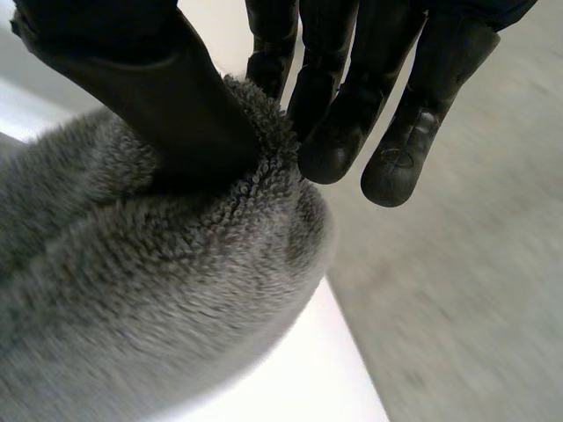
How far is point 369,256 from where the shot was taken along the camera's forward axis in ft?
2.199

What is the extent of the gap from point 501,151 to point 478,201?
0.095 meters

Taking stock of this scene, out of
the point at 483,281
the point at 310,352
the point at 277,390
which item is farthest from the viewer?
the point at 483,281

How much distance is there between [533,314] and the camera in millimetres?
529

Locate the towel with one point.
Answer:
(158, 290)

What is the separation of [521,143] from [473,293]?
26.6 centimetres

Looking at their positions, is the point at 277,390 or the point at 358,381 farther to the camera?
the point at 358,381

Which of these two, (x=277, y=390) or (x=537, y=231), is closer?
(x=277, y=390)

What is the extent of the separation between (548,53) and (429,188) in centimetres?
29.7

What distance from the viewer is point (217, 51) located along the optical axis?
805 mm

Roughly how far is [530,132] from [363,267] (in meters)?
0.367

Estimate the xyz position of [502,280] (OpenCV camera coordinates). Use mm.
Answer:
(364, 118, 557)

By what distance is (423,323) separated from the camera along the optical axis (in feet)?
1.970

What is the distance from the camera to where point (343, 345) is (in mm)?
590

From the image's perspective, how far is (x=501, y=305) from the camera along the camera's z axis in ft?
1.805

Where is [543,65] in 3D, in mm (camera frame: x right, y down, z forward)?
(454, -245, 588)

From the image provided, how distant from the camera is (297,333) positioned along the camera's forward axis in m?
0.474

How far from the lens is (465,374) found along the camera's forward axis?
0.555 m
